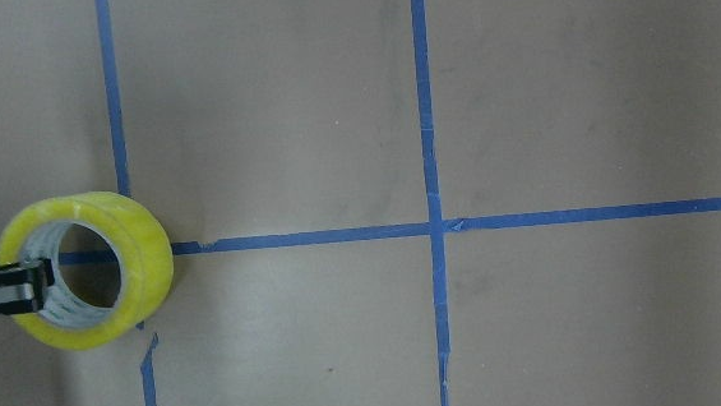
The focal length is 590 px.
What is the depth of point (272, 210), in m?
0.47
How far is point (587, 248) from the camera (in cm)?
46.6
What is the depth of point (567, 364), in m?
0.48
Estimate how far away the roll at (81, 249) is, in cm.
42.4
